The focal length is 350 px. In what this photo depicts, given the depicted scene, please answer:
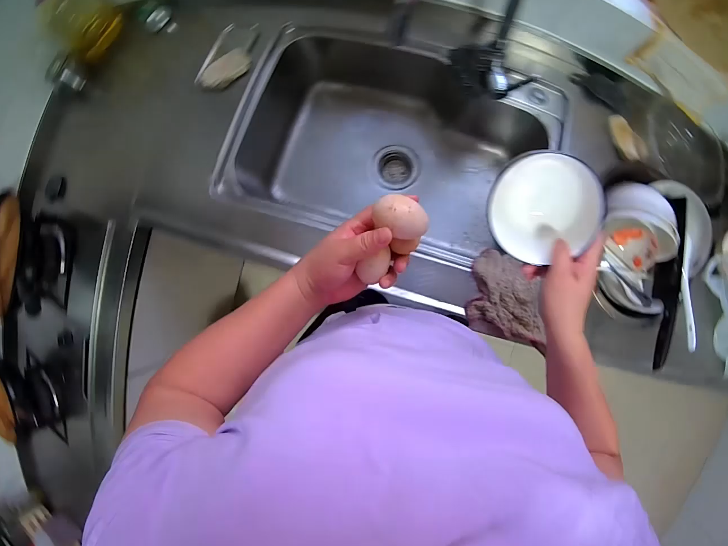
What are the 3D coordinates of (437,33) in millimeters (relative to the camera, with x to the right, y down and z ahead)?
(133, -459, 542)

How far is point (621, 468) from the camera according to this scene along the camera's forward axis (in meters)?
0.288

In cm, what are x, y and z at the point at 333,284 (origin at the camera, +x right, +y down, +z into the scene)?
(-3.0, 1.1, 34.5)

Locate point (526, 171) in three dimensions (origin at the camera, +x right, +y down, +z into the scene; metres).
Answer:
(0.182, -0.116, 0.352)

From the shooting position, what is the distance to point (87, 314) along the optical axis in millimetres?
630

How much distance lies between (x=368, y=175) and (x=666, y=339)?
0.713 metres

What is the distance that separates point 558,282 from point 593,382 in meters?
0.127

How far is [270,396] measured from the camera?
0.200 metres

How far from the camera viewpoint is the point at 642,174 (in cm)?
43.6

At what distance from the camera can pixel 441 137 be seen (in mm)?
766

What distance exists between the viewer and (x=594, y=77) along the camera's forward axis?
1.660ft

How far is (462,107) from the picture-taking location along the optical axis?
0.703 m

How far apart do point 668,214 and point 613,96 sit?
0.308m

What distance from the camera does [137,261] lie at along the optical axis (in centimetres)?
66.4

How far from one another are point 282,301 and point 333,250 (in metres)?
0.073

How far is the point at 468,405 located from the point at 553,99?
2.084 ft

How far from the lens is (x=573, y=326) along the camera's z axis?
1.036 ft
